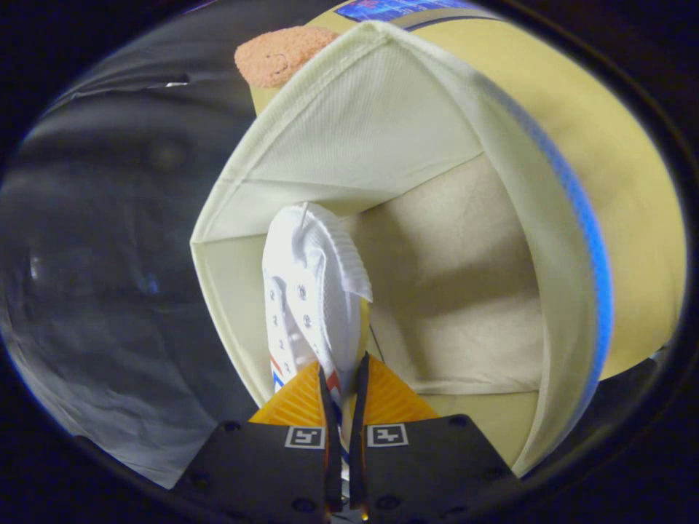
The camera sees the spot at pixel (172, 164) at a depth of 0.404 meters.
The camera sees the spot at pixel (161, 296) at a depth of 0.373 meters.
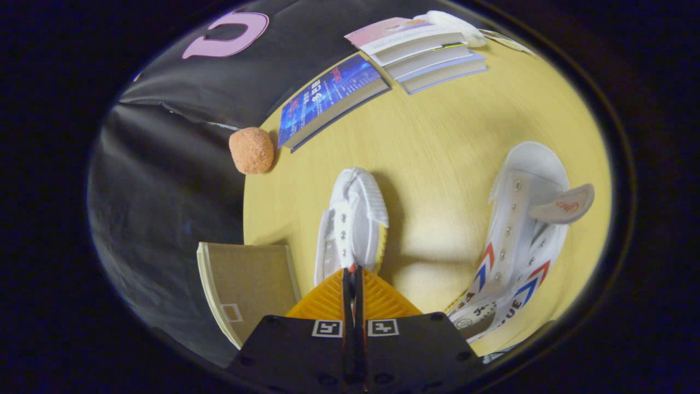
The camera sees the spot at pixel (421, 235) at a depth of 0.205 meters.
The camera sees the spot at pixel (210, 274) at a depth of 0.202 meters.
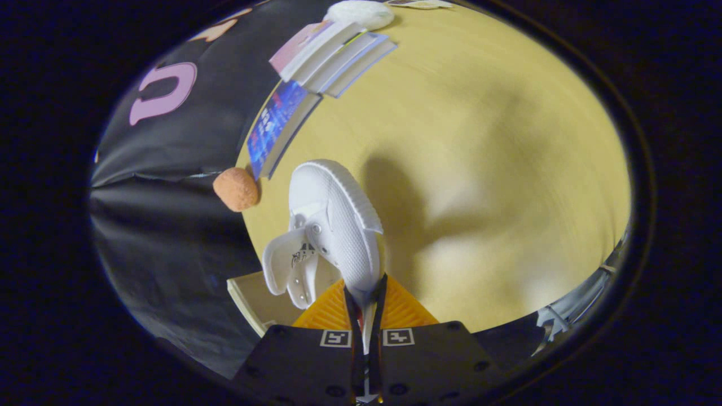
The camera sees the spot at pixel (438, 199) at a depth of 0.262 meters.
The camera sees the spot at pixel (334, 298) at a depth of 0.111 meters.
